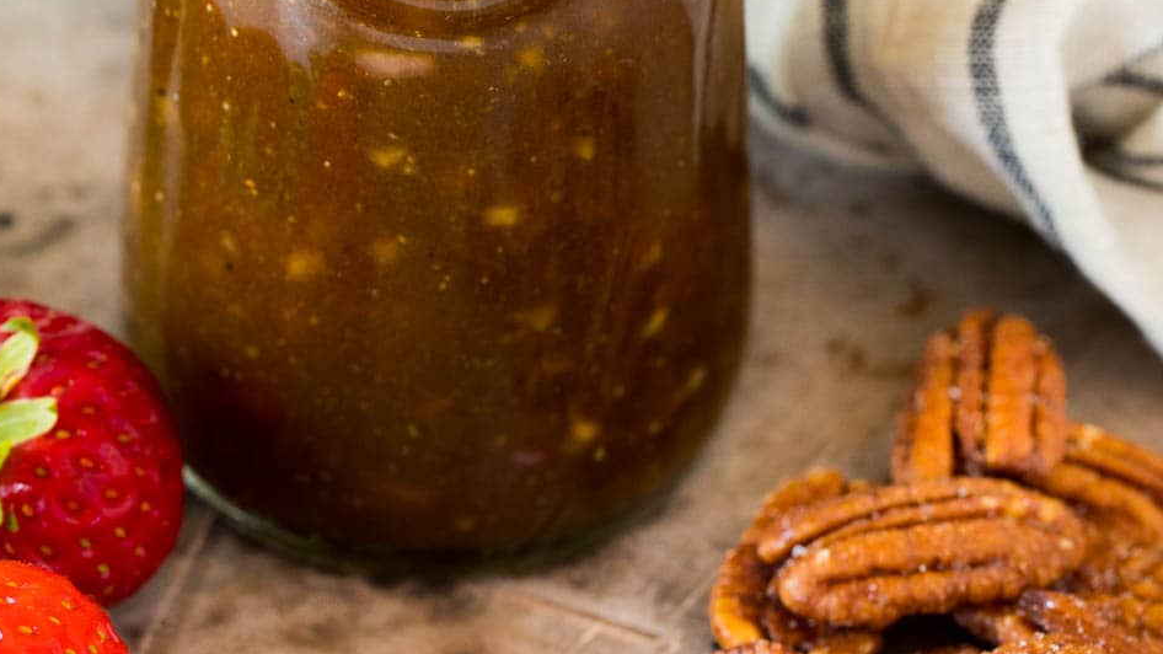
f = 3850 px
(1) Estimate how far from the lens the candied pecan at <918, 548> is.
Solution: 43.2cm
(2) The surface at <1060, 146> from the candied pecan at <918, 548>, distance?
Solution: 5.7cm
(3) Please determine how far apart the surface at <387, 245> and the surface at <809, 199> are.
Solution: 10.1cm
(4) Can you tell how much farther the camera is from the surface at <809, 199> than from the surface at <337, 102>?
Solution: 9.3cm
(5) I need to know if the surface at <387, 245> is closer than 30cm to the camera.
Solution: no
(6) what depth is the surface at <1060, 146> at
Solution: 46.2cm
